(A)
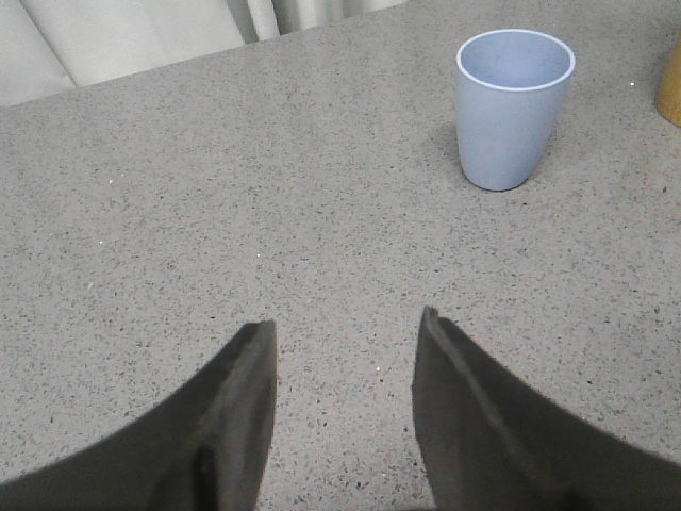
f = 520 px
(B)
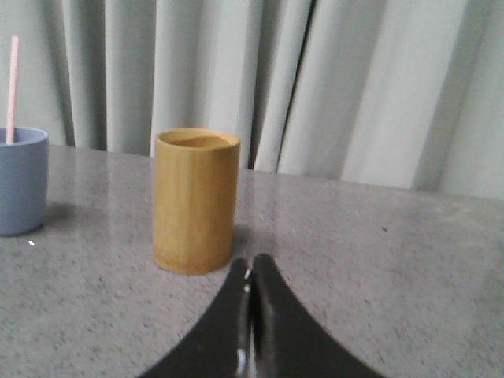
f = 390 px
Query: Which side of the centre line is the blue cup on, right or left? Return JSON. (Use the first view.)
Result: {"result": "right"}
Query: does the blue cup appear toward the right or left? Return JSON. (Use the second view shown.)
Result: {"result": "left"}
